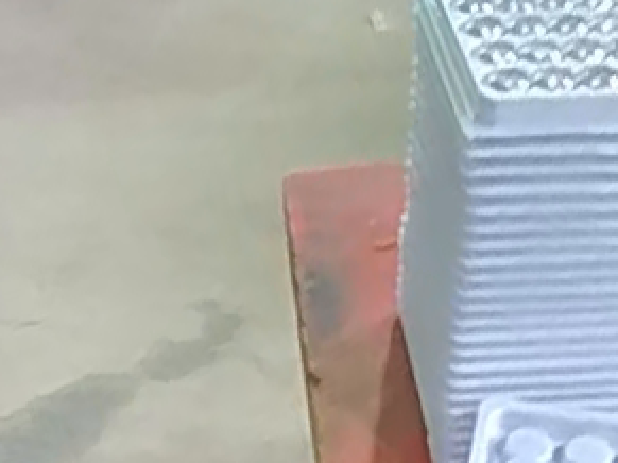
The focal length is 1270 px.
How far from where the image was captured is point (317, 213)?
49.4 centimetres

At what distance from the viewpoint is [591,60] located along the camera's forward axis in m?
0.330

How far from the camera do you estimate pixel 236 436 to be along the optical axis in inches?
45.55

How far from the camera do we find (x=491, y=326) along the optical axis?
0.338 m

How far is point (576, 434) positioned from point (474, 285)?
5.2 cm

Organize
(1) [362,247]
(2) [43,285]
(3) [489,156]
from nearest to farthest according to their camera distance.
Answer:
1. (3) [489,156]
2. (1) [362,247]
3. (2) [43,285]

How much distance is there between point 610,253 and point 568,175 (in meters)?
0.031

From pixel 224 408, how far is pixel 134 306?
0.141 meters

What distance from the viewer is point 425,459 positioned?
382 millimetres

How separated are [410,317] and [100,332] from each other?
836 mm

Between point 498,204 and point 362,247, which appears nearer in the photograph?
point 498,204

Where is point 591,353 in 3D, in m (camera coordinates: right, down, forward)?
(0.078, 0.034, 0.348)

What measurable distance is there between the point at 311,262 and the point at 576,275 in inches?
6.17

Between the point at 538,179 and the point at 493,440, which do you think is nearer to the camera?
the point at 538,179

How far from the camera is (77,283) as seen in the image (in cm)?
139.1

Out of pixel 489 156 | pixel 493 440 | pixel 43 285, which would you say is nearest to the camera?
pixel 489 156

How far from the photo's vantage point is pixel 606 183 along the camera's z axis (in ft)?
1.032

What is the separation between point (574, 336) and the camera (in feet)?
1.133

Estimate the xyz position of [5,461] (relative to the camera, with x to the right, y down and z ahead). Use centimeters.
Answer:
(-26.7, 20.2, 111.3)

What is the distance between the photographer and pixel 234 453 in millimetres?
1139

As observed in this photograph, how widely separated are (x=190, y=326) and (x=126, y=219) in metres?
0.221

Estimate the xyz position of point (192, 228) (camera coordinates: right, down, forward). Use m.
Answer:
(-0.137, -0.003, 1.495)
